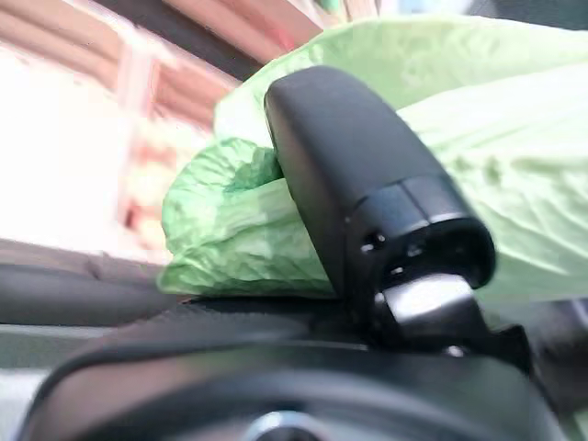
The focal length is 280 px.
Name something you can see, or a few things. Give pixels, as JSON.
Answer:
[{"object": "leaves", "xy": [240, 231]}]

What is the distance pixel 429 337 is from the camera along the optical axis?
5.5cm

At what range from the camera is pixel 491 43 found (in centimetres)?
10.4

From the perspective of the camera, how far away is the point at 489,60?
10.5cm

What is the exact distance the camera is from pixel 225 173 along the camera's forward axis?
0.373 ft

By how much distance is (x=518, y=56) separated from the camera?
0.335 feet

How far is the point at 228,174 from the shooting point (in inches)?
4.47

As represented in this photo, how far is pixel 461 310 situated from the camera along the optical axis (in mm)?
55

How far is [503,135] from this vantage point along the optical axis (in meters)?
0.090
